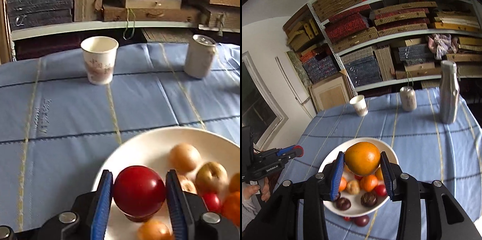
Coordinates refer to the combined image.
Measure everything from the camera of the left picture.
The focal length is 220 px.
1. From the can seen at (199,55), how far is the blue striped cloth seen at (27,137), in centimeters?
About 38 centimeters
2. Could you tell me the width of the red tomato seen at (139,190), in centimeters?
About 3 centimeters
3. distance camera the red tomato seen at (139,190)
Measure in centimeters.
About 11 centimeters
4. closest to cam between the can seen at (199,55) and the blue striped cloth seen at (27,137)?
The blue striped cloth
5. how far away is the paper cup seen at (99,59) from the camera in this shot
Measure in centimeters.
About 40 centimeters
